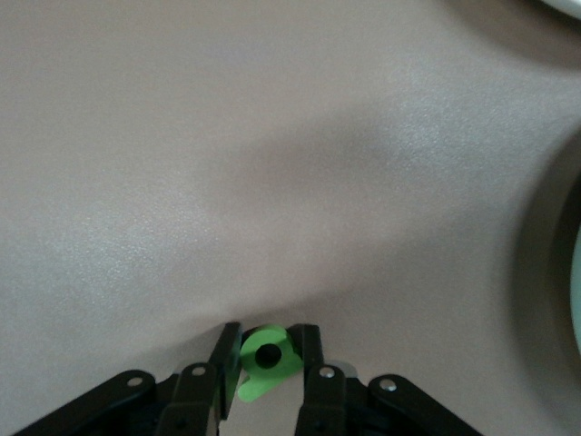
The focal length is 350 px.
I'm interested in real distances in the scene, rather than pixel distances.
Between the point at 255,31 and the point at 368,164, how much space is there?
7.7cm

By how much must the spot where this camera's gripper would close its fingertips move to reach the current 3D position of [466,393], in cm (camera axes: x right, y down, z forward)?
(9.2, 1.9, 0.1)

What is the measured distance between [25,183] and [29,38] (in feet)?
0.20

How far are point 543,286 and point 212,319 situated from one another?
15.5cm

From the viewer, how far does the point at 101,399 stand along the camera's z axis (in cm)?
10.0

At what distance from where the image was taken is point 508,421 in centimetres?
16.7

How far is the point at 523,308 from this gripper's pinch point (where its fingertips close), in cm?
12.1

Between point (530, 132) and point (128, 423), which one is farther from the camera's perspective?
point (530, 132)

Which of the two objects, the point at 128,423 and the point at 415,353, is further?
the point at 415,353

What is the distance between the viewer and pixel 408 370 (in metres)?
0.16

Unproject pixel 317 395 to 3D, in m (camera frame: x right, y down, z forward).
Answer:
(0.007, 0.050, 0.102)

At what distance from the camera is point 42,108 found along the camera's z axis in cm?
15.0

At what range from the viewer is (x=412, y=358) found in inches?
6.44

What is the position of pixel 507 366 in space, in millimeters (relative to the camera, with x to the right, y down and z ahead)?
(102, 69, 166)

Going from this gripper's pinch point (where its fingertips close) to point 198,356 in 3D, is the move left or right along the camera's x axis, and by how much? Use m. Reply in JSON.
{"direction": "left", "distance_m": 0.033}

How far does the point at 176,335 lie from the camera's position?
0.16m

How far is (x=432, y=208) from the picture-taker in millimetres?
160

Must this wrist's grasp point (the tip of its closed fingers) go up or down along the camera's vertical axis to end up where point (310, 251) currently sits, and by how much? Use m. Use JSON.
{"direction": "up", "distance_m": 0.049}

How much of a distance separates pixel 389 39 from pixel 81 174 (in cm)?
14.9

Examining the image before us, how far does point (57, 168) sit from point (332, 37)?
0.437 ft

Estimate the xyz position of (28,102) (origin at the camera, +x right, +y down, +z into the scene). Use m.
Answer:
(-0.114, -0.051, 0.150)

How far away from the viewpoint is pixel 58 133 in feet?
0.50

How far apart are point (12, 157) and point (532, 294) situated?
0.796 ft

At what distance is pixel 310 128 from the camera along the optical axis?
15.6 cm

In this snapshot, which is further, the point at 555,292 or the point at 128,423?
the point at 555,292
